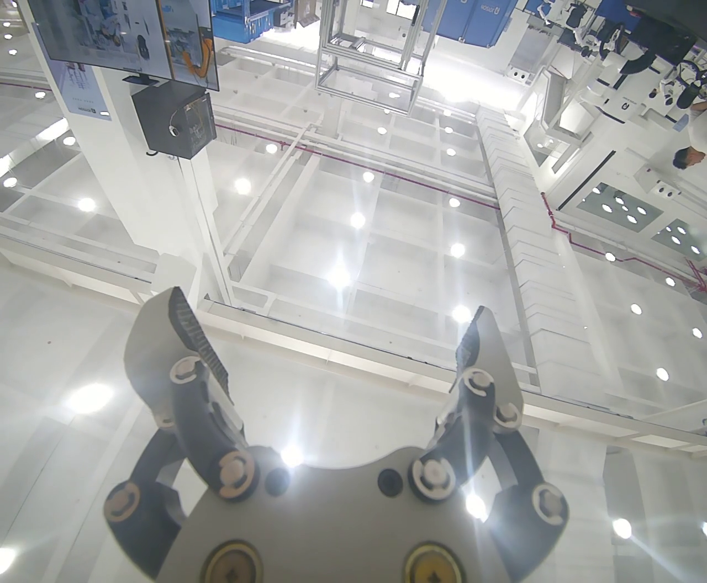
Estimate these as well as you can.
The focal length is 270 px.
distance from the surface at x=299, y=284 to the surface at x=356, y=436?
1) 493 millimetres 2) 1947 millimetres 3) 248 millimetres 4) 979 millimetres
2
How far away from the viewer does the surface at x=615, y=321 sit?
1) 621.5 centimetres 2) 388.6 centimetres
2
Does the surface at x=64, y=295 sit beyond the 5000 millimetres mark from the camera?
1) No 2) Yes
1
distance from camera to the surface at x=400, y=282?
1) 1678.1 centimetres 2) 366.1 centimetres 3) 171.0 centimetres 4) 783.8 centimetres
2
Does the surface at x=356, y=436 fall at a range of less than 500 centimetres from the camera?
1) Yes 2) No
1
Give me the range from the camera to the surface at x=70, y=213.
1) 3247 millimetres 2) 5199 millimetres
1
